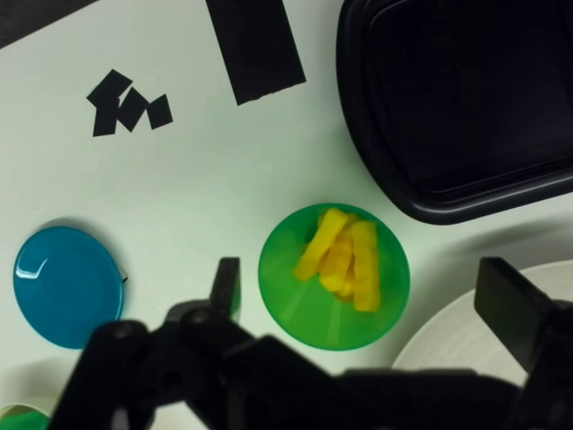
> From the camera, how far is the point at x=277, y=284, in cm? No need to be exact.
25 cm
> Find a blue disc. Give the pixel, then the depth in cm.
x=66, y=286, 34 cm
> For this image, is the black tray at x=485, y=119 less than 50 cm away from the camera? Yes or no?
Yes
